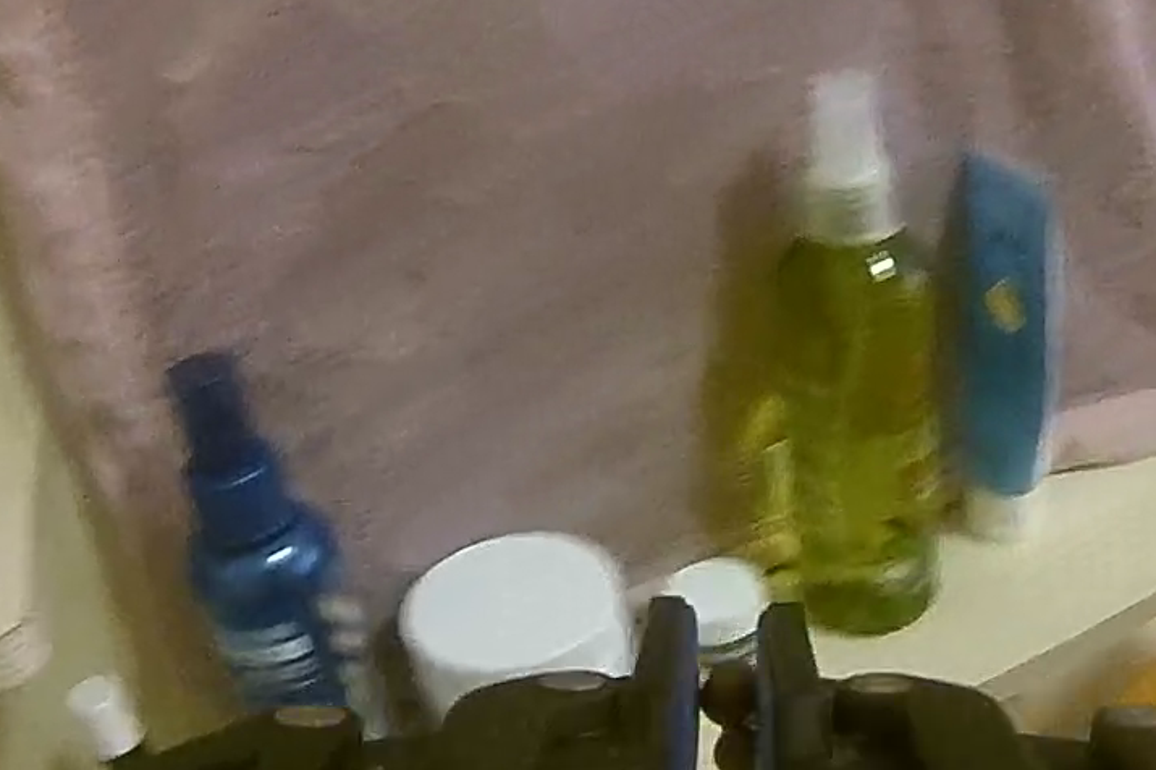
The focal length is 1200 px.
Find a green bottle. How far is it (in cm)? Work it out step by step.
Pixel: (849, 282)
Edge pixels: (778, 356), (931, 352)
Size in pixels = √((931 - 778)² + (356 - 352)²) = 153 px
Actual size ≈ 4.5 cm
Depth = focal length · actual size / size in pixels = 1200 · 4.5 / 153 = 35.3 cm
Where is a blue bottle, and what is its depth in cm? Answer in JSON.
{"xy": [265, 566], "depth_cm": 27.6}
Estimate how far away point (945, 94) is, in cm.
37.5
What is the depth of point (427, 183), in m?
0.30
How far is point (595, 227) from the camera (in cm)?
33.2
